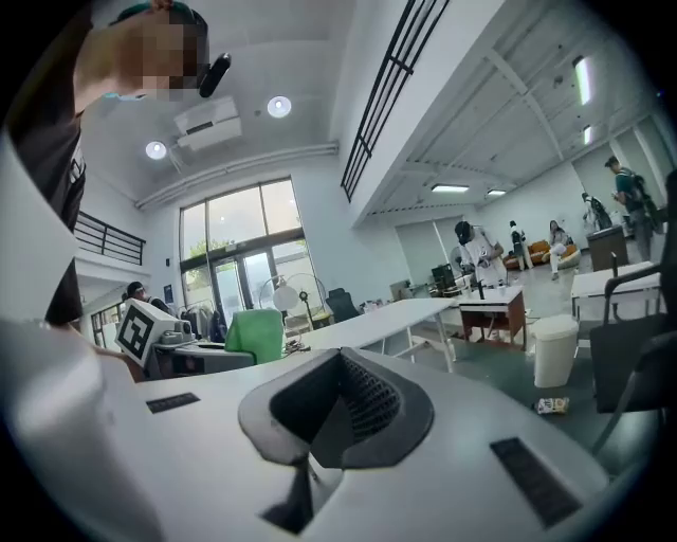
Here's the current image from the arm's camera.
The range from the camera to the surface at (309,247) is 3.83 m.
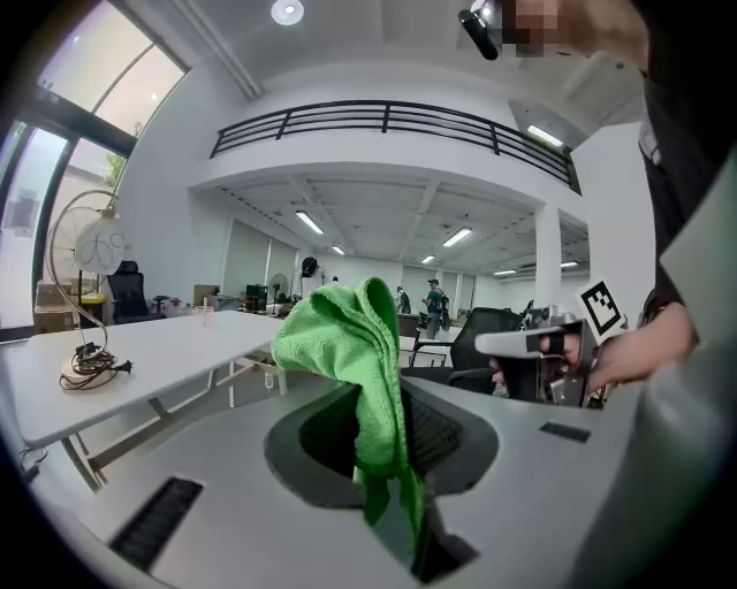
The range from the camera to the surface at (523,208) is 2.17 m.
